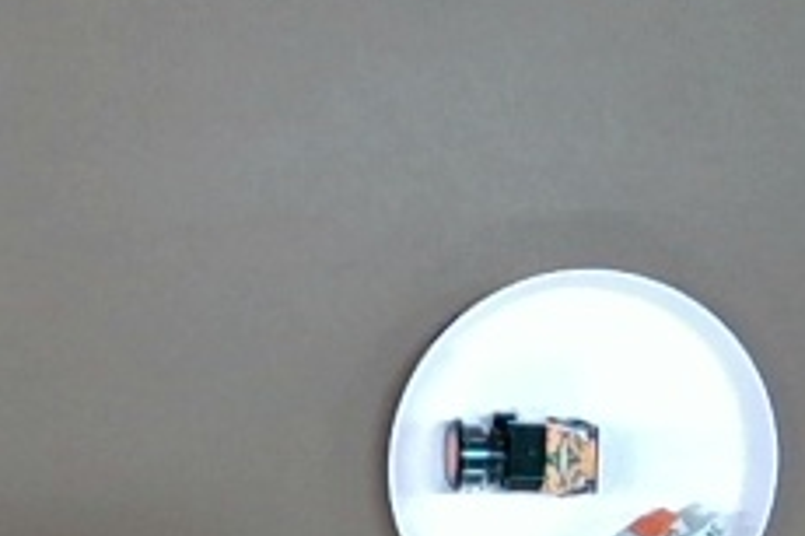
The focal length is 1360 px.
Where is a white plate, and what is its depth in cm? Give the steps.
Location: (607, 348)
Edge pixels: (390, 464), (775, 464)
Size in pixels = 775 − 390 = 385 px
Actual size ≈ 18.3 cm
Depth = focal length × actual size ÷ size in pixels = 1360 × 18.3 ÷ 385 = 64.6 cm
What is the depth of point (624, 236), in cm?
64.2
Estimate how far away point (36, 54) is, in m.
0.630
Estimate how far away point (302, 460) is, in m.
0.653
